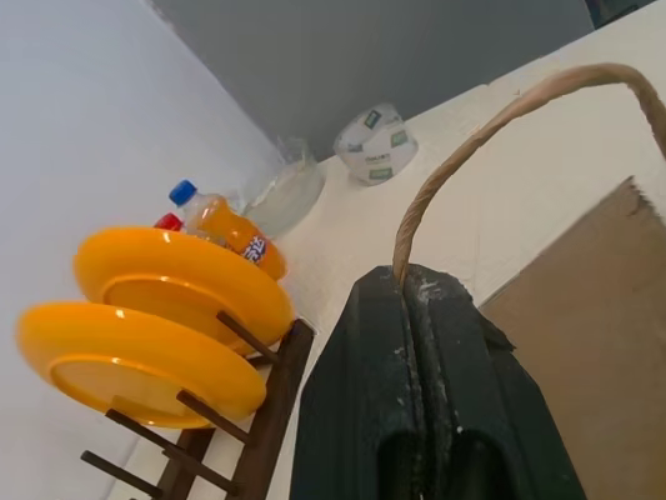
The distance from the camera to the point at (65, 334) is 12.9 in.
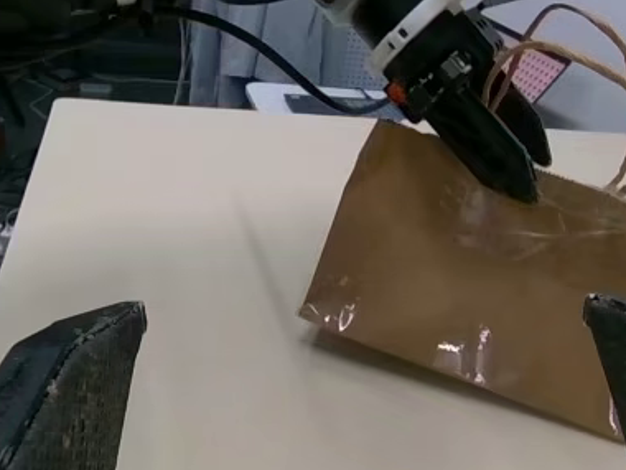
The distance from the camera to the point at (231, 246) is 17.9 in.
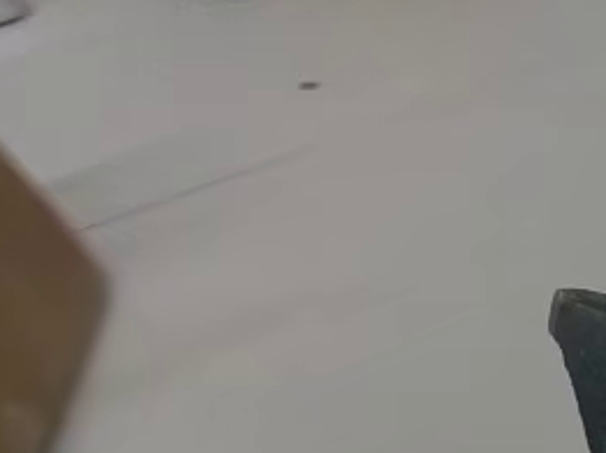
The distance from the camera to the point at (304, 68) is 14.0 in.
